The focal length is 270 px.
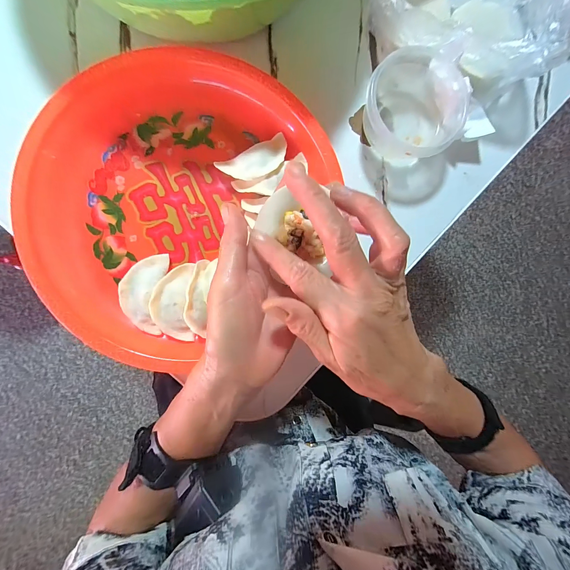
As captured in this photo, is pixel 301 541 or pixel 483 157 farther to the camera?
pixel 483 157

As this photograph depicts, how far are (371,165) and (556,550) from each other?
34.2cm

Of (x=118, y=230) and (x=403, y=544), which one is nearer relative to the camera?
(x=403, y=544)

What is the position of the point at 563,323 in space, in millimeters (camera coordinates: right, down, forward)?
(1031, 144, 993)

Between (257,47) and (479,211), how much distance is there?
1.025 meters

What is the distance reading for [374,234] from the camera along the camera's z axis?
157 millimetres

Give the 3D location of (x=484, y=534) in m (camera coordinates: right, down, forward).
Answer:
(0.154, 0.192, 0.208)

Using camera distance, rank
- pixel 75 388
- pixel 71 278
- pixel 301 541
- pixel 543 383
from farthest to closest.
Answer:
pixel 543 383 > pixel 75 388 > pixel 71 278 > pixel 301 541

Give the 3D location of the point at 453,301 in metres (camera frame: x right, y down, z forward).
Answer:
(0.634, 0.061, 1.012)

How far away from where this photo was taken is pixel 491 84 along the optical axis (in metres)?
0.292

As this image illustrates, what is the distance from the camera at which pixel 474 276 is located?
1010 mm

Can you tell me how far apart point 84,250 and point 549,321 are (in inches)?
55.00

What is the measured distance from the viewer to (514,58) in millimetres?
260

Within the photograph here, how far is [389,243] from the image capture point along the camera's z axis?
152mm

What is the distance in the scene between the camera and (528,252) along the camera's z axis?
0.991 m

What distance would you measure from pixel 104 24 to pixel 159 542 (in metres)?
0.473

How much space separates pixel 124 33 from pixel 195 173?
6.01 inches

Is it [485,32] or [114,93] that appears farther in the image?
[485,32]

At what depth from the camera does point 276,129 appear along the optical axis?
27.9cm

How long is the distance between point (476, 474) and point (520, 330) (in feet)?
3.339

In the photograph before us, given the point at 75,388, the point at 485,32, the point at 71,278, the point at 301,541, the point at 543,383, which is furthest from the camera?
the point at 543,383

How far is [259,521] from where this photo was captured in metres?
0.177

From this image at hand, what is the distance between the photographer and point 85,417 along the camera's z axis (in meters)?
0.904
